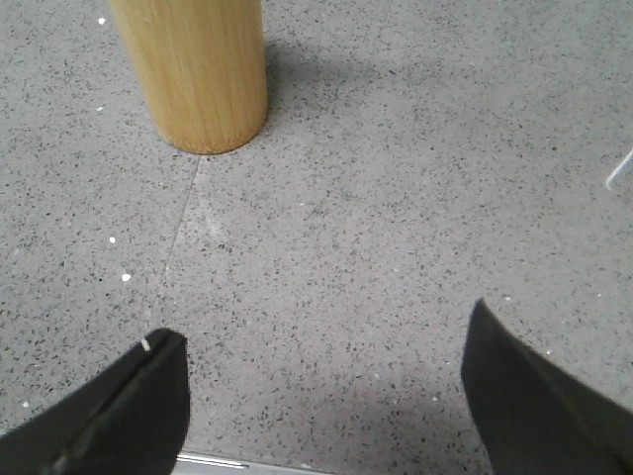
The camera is 0.264 meters above the countertop.
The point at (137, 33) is 0.093 meters above the countertop.
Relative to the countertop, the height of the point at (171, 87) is 0.060 meters.
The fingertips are 0.147 meters off the countertop.
